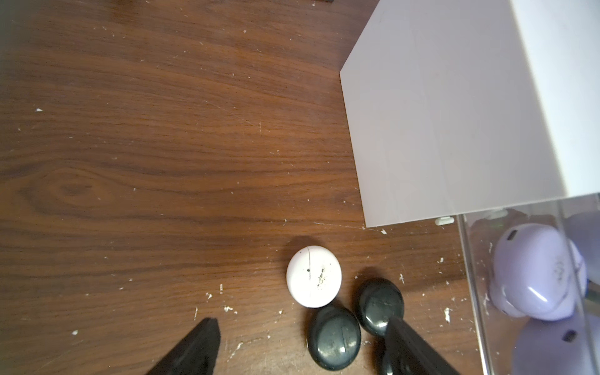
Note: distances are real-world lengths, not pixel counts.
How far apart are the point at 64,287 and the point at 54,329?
0.084ft

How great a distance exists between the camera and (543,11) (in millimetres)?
97

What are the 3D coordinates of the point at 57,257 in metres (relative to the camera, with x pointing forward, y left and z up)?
(0.152, 0.176, -0.038)

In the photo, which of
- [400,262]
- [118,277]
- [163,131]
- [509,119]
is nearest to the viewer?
[509,119]

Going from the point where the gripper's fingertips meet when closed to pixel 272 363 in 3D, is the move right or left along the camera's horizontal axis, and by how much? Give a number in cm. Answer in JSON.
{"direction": "left", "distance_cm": 2.3}

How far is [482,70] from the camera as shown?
10.6cm

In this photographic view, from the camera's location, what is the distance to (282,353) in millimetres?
182

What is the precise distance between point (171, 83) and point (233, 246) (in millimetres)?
149

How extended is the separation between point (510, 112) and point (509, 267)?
78mm

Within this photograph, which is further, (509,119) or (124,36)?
(124,36)

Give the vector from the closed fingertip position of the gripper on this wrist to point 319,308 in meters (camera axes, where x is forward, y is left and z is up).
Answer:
(0.099, -0.018, -0.043)

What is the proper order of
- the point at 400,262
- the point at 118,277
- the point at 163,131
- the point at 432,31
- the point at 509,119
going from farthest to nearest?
the point at 400,262 > the point at 163,131 > the point at 118,277 > the point at 432,31 > the point at 509,119

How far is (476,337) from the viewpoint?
238 millimetres

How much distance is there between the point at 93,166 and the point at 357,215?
233 millimetres

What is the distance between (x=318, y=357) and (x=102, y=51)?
301mm

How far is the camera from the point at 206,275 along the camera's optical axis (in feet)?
0.574

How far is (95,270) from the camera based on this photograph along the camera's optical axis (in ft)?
0.513

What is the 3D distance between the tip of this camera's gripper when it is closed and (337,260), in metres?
0.101

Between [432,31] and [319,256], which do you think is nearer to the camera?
[432,31]

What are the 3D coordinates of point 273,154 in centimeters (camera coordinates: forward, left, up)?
(20.5, 2.6, 4.1)

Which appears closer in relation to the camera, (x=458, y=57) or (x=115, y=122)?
(x=458, y=57)

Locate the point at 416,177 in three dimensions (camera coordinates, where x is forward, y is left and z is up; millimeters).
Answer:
(152, -85, 15)

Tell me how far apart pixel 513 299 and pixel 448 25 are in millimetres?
151

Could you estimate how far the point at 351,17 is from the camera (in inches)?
10.16

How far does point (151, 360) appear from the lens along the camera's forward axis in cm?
15.7

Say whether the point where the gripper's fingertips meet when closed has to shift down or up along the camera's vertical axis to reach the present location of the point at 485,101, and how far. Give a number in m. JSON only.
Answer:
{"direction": "up", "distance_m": 0.097}

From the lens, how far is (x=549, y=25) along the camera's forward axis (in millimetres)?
96
